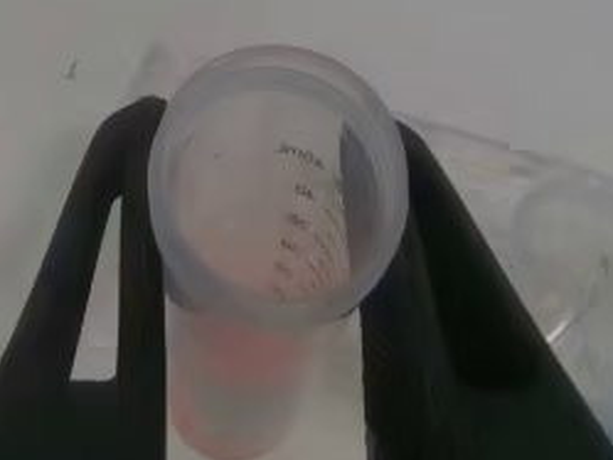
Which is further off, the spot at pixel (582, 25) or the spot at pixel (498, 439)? The spot at pixel (582, 25)
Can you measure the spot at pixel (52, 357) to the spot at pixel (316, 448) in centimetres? 22.2 cm
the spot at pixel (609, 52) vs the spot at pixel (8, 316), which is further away The spot at pixel (609, 52)
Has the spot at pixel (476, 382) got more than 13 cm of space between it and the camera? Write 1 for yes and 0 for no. 0
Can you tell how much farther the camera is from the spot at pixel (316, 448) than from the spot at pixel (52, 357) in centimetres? 21.1 cm
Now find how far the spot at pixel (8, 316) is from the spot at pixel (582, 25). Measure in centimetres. 29.8 cm
